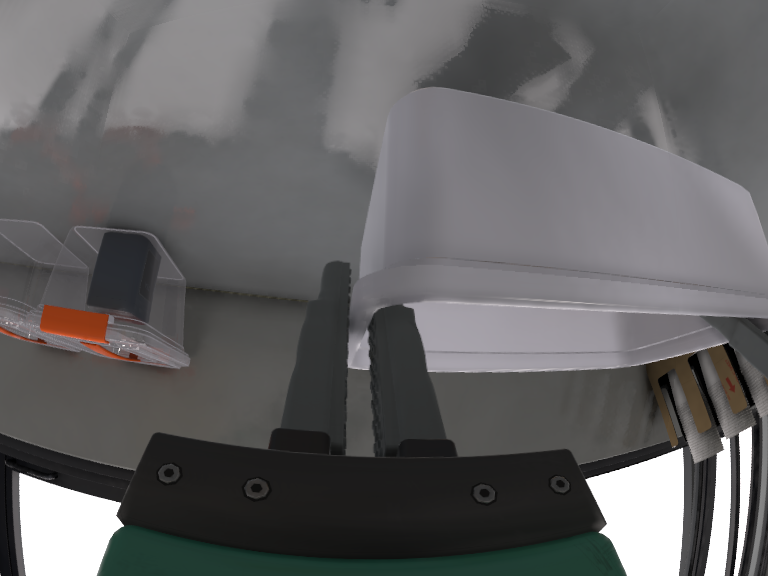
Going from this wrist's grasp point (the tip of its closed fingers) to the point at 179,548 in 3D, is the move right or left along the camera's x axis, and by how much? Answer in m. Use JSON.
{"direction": "left", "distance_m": 0.017}

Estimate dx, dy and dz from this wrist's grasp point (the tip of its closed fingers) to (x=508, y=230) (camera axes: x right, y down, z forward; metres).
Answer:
(0.048, -0.014, -0.060)

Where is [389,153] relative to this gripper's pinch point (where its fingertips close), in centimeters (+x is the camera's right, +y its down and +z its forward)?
(1.3, -4.3, -4.2)

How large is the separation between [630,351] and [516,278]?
0.866 feet

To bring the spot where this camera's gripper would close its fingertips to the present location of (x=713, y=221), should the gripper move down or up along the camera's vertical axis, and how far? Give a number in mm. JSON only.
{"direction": "up", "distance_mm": 28}

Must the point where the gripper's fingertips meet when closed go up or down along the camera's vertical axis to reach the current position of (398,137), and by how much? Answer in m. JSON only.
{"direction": "up", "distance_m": 0.048}

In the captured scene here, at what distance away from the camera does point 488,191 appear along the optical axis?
0.111m

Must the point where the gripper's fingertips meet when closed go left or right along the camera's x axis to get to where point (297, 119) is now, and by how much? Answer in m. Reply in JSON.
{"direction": "left", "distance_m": 0.046}

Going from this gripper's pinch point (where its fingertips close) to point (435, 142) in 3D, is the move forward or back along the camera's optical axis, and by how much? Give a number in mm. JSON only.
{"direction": "back", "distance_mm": 53}

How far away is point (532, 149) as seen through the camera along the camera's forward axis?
120 mm

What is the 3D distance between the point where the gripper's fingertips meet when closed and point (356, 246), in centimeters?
25.3

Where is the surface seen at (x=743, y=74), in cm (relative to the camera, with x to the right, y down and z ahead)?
(22.8, -13.5, 13.1)

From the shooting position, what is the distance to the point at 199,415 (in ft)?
1.702

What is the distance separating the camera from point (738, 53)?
120 mm

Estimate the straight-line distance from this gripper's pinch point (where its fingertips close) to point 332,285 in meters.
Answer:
0.029

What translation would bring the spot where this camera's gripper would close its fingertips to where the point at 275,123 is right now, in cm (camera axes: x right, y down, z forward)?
(-6.2, -10.7, 6.1)

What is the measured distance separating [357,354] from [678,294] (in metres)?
0.194

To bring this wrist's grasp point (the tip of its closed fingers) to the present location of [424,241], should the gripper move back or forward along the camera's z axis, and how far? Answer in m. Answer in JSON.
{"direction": "back", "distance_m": 0.064}

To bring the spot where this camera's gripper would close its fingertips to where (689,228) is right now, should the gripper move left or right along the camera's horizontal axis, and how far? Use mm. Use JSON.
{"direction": "right", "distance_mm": 143}

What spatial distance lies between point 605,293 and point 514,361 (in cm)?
18.3
